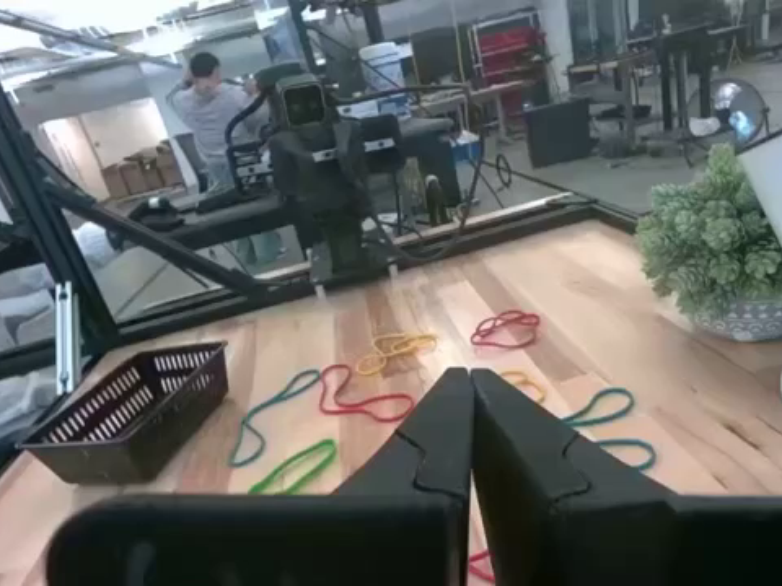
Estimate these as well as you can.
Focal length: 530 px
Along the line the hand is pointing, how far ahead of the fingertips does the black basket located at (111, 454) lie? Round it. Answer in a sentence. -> The forward offset of the black basket located at (111, 454) from the gripper's fingertips along the approach axis is 24 centimeters.
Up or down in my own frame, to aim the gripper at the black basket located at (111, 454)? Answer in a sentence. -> In the gripper frame, pointing straight at the black basket located at (111, 454) requires the gripper to move down.
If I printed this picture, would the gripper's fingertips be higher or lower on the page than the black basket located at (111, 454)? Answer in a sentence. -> The gripper's fingertips are higher in the picture.
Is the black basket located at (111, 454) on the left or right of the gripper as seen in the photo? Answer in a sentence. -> With the gripper as reference, the black basket located at (111, 454) sits to the left.
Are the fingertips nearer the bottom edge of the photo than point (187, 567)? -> No.
